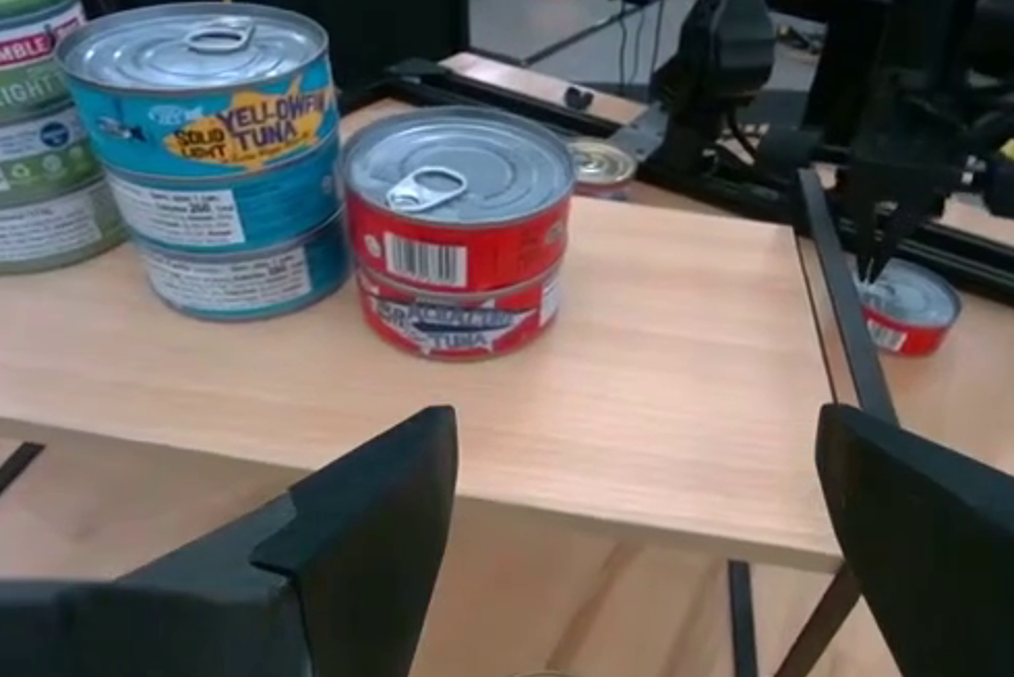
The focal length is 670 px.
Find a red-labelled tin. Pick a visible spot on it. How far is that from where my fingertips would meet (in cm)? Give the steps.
Where the fingertips would meet: pixel (628, 441), depth ≈ 11.0 cm
Red-labelled tin: pixel (448, 326), depth ≈ 24.5 cm
Forward = object depth - fingertip depth = 24.5 - 11.0 = 13.5 cm
Right of the fingertips ≈ -5.3 cm
Down from the fingertips ≈ -1.8 cm
Straight-line distance = √(forward² + right² + down²) = √(13.5² + (-5.3)² + (-1.8)²) = 14.6 cm
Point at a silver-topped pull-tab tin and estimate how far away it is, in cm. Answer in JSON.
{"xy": [433, 185], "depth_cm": 23.7}
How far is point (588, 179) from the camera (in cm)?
60.5
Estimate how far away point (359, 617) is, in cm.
7.2
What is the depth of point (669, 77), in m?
0.62
